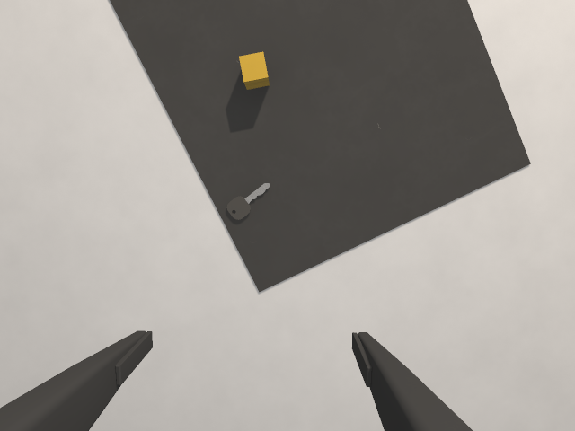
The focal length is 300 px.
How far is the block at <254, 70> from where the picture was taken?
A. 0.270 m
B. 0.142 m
A
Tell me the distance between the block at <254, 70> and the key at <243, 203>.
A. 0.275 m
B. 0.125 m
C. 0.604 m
B
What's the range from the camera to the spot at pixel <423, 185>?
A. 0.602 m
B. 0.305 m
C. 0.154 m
B
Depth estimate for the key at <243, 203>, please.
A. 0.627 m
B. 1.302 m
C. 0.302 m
C
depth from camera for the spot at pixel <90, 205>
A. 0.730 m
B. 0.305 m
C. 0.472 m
B
